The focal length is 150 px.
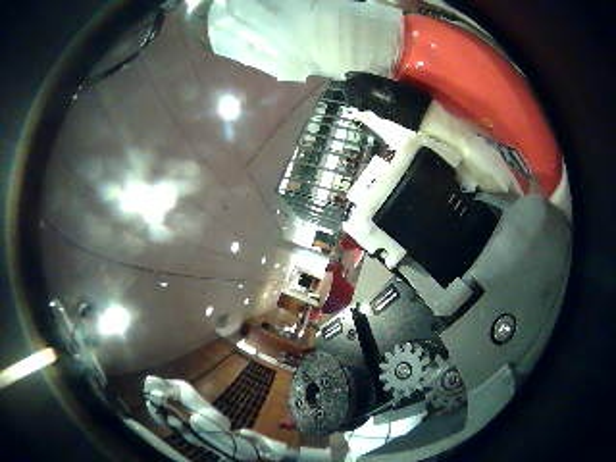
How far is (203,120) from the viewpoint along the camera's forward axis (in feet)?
5.210

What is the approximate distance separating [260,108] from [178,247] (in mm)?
3157

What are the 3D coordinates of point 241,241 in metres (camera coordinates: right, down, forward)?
(-1.604, 0.363, 3.577)

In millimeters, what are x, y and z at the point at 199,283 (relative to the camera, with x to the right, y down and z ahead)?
(-2180, 1172, 2524)

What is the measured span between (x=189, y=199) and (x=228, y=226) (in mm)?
1145

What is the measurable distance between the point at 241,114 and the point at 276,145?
1487 mm

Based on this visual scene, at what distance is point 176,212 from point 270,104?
118.78 inches

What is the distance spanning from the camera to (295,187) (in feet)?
17.981

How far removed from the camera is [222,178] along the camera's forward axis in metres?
2.438

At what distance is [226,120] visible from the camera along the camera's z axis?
1971 millimetres

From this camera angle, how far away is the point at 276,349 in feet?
13.254

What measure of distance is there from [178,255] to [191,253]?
28.3 centimetres

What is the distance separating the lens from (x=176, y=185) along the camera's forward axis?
1.634 meters

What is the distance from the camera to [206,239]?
2510mm

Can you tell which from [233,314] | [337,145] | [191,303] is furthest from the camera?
[337,145]

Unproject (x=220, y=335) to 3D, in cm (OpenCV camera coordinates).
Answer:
(-263.7, 340.3, 352.6)

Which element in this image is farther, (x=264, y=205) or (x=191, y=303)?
(x=264, y=205)

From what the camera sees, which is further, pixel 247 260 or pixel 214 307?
pixel 247 260

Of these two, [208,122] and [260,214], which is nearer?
[208,122]

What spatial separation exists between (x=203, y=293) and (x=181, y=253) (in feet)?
3.993

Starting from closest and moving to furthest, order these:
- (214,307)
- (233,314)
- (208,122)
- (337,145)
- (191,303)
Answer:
(208,122) → (191,303) → (214,307) → (233,314) → (337,145)

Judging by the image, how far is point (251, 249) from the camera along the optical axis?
409.6 centimetres

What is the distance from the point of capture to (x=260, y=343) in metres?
4.234
